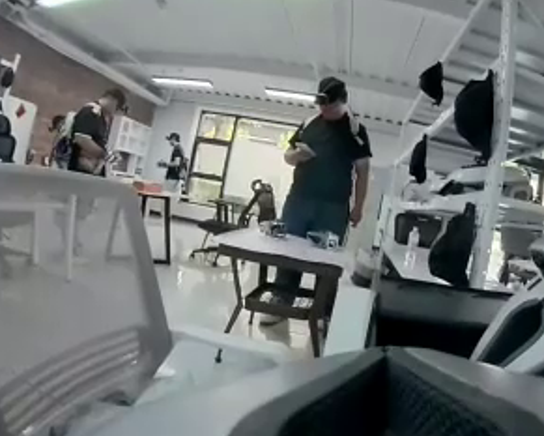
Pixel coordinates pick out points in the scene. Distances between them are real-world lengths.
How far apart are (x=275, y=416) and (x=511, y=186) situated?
1.37 meters

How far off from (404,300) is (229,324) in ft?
4.56

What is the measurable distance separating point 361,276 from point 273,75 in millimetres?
3192

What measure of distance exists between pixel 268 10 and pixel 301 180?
7.531 feet

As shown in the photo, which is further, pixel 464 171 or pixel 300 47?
pixel 300 47

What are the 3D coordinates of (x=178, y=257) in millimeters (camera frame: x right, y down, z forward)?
(-1123, 460, 3549)

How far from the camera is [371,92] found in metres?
4.01

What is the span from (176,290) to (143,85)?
4.29m

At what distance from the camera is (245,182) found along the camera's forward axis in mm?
5104

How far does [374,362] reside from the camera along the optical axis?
0.09 metres

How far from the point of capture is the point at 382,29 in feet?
8.48

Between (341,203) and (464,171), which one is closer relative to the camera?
(464,171)

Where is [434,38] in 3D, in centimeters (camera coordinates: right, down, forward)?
(160.0, -200.3, 237.1)

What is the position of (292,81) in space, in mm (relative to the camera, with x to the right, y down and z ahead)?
(225, -2172, 4339)

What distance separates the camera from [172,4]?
10.226ft

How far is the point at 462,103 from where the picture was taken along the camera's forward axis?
2.025 feet

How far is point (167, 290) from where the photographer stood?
2503 millimetres

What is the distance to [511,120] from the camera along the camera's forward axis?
2.903ft

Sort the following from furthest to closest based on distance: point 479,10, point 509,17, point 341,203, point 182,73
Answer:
point 182,73
point 341,203
point 479,10
point 509,17

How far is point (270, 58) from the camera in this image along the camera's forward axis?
4117 millimetres

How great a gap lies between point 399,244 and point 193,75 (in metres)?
4.38

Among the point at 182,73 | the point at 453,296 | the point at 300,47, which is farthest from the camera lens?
the point at 182,73

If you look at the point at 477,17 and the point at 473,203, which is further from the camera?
the point at 477,17
